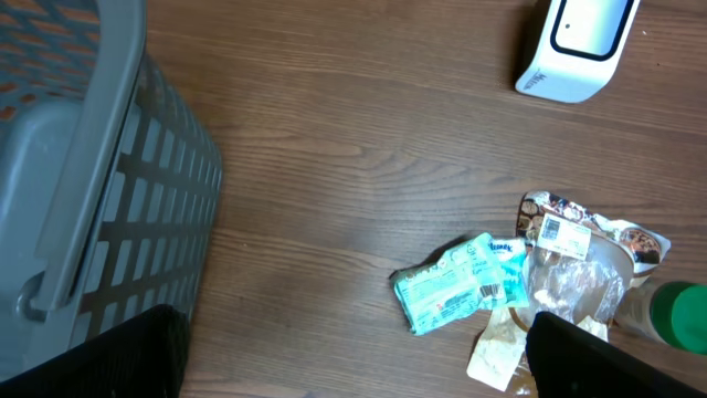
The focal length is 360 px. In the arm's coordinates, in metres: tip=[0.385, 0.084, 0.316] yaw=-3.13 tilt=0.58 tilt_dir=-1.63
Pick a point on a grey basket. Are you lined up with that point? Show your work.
Grey basket: pixel (112, 158)
Going straight down, the gripper lands at: (340, 262)
Gap right in the image ~ -0.103 m
Gap up in the image ~ 0.057 m
Image right, in the arm's axes = (cos(yaw), sin(yaw)) = (cos(-3.13), sin(-3.13)) = (-1.000, -0.012)
Image up, in the arm's axes = (-sin(yaw), cos(yaw)) = (0.012, -1.000)
Move = gap right * image right + gap up * image up = -0.103 * (-1.000, -0.012) + 0.057 * (0.012, -1.000) = (0.104, -0.056) m
Target = tip + move = (0.385, 0.084) + (0.104, -0.056) = (0.489, 0.028) m
Distance to move = sqrt(0.104**2 + (-0.056)**2) = 0.118 m
Lined up (within 0.02 m)? 0.118 >= 0.02, so no
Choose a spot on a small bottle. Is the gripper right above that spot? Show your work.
Small bottle: pixel (661, 311)
Going straight down, the gripper lands at: (340, 262)
Gap right in the image ~ 0.317 m
Gap up in the image ~ -0.041 m
Image right, in the arm's axes = (cos(yaw), sin(yaw)) = (cos(-3.13), sin(-3.13)) = (-1.000, -0.012)
Image up, in the arm's axes = (-sin(yaw), cos(yaw)) = (0.012, -1.000)
Move = gap right * image right + gap up * image up = 0.317 * (-1.000, -0.012) + (-0.041) * (0.012, -1.000) = (-0.317, 0.037) m
Target = tip + move = (0.385, 0.084) + (-0.317, 0.037) = (0.068, 0.121) m
Distance to move = sqrt((-0.317)**2 + 0.037**2) = 0.319 m
Lined up (within 0.02 m)? 0.319 >= 0.02, so no
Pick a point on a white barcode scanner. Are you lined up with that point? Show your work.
White barcode scanner: pixel (570, 71)
Going straight down, the gripper lands at: (340, 262)
Gap right in the image ~ 0.242 m
Gap up in the image ~ 0.208 m
Image right, in the arm's axes = (cos(yaw), sin(yaw)) = (cos(-3.13), sin(-3.13)) = (-1.000, -0.012)
Image up, in the arm's axes = (-sin(yaw), cos(yaw)) = (0.012, -1.000)
Move = gap right * image right + gap up * image up = 0.242 * (-1.000, -0.012) + 0.208 * (0.012, -1.000) = (-0.240, -0.211) m
Target = tip + move = (0.385, 0.084) + (-0.240, -0.211) = (0.145, -0.127) m
Distance to move = sqrt((-0.240)**2 + (-0.211)**2) = 0.320 m
Lined up (within 0.02 m)? 0.320 >= 0.02, so no
